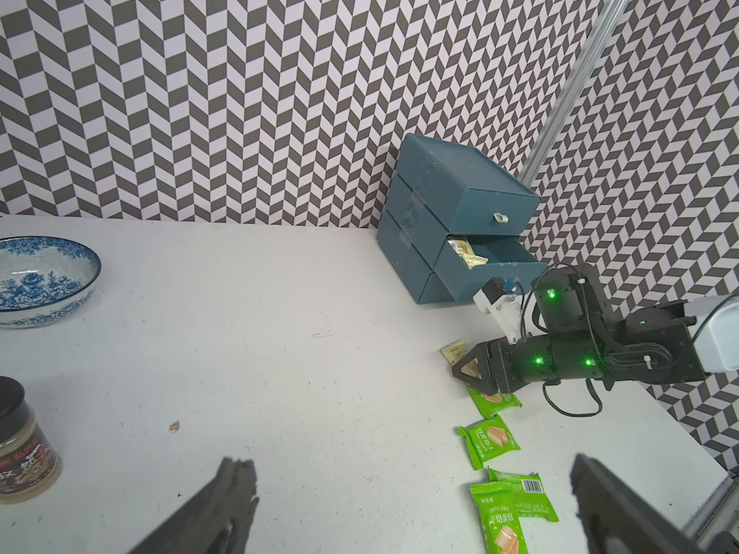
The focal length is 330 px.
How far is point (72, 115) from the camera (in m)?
0.451
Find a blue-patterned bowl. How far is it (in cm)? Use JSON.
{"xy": [15, 281], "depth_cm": 39.7}
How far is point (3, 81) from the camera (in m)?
0.406
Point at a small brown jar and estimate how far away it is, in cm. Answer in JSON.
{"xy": [18, 466], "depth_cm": 24.9}
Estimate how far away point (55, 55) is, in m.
0.412
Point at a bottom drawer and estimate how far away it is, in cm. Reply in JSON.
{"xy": [425, 287], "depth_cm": 60.9}
